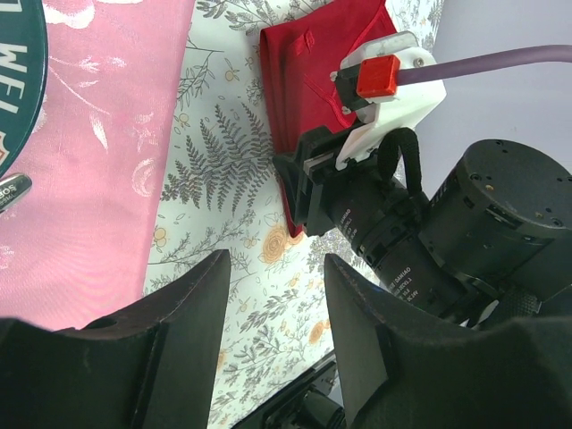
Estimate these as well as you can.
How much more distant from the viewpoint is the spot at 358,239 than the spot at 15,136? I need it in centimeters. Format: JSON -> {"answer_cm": 7.4}
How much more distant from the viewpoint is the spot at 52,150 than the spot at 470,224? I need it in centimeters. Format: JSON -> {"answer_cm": 3.4}
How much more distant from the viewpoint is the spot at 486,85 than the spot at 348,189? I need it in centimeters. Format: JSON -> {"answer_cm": 36.2}
